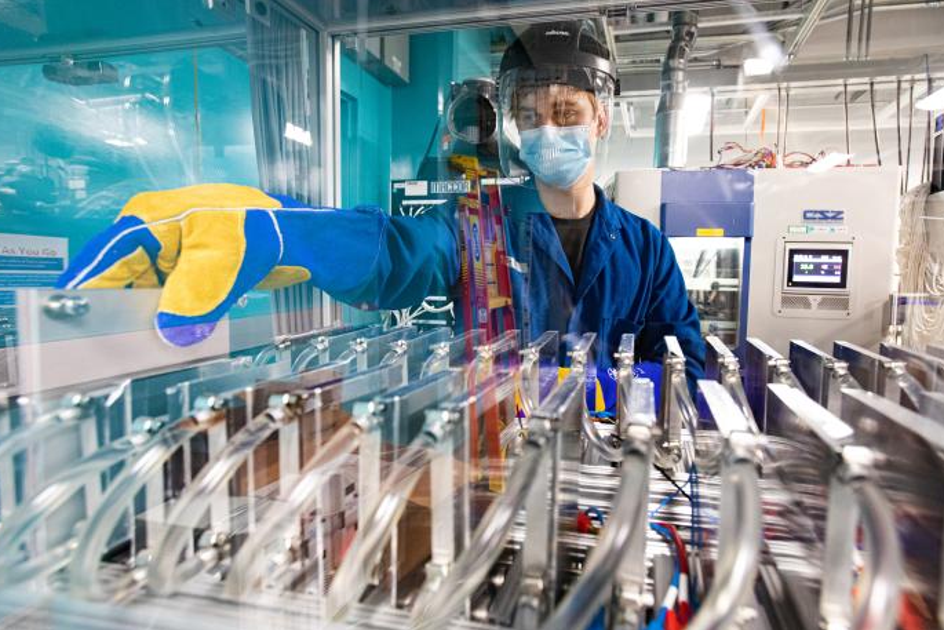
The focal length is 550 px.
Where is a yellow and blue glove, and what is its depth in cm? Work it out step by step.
Position in the image: (225, 252)
Opposite edges: (70, 263), (379, 239)
Apparent span = √((379 - 70)² + (263 - 239)²) = 310 px
Actual span ≈ 35.2 cm
Distance = focal length × actual span / apparent span = 550 × 35.2 / 310 = 62.5 cm
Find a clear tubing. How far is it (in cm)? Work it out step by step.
Position in the image: (240, 455)
Opposite edges: (149, 568), (397, 367)
Apparent span = √((397 - 149)² + (568 - 367)²) = 319 px
Actual span ≈ 24.3 cm
Distance = focal length × actual span / apparent span = 550 × 24.3 / 319 = 41.9 cm
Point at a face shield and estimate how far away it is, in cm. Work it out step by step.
Position in the image: (554, 122)
Opposite edges: (517, 175), (590, 68)
Apparent span = √((590 - 517)² + (175 - 68)²) = 130 px
Actual span ≈ 22.5 cm
Distance = focal length × actual span / apparent span = 550 × 22.5 / 130 = 95.2 cm
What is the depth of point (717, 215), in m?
1.250
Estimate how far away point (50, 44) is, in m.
0.895
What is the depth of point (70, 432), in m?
0.451
